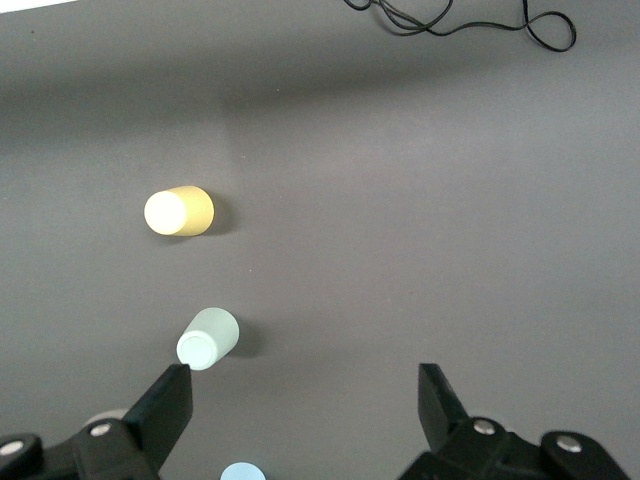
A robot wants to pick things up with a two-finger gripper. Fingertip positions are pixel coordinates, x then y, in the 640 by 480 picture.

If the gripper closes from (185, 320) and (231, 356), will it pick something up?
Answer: Yes

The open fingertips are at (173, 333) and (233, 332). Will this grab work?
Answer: Yes

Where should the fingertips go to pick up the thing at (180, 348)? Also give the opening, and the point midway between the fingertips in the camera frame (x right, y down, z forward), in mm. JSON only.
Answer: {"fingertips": [[182, 322], [229, 360]], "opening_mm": 83, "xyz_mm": [-163, 140, 540]}

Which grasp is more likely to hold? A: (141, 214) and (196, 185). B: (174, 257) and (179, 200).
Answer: A

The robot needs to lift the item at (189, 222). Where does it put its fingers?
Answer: [[175, 182], [182, 242]]

